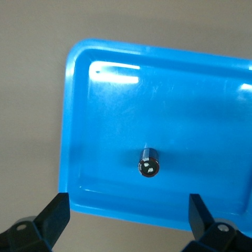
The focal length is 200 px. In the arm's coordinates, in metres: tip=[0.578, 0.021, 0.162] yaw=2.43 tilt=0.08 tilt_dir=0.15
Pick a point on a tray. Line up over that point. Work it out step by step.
Tray: at (208, 131)
Going straight down, the gripper lands at: (140, 155)
Offset right in the image ≈ 0.107 m
Offset up in the image ≈ 0.030 m
Image right, in the arm's axes = (cos(yaw), sin(yaw)) = (cos(2.43), sin(2.43)) = (-0.757, 0.653)
Image up, in the arm's axes = (-sin(yaw), cos(yaw)) = (-0.653, -0.757)
Move = offset right · image right + offset up · image up = 0.107 · (-0.757, 0.653) + 0.030 · (-0.653, -0.757) = (-0.101, 0.047) m
Goal = tip + move = (0.578, 0.021) + (-0.101, 0.047) = (0.477, 0.068) m
Distance to move = √((-0.101)² + 0.047²) = 0.111 m
Lined up already (within 0.02 m)? 0.111 ≥ 0.02, so no
